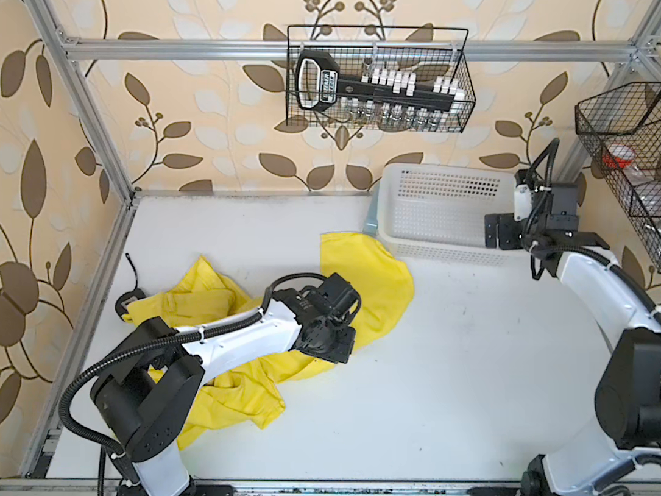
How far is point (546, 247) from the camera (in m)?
0.665
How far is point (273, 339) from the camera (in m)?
0.587
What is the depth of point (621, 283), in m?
0.557
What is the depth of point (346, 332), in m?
0.784
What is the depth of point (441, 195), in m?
1.192
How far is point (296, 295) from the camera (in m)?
0.666
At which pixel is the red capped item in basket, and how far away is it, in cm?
(620, 156), 82.1 cm
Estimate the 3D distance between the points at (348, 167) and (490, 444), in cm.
72.5
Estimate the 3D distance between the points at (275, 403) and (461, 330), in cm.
43.1
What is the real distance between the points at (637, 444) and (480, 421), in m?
0.394
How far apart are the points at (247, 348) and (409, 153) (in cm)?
78.7
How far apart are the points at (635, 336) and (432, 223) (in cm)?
71.6
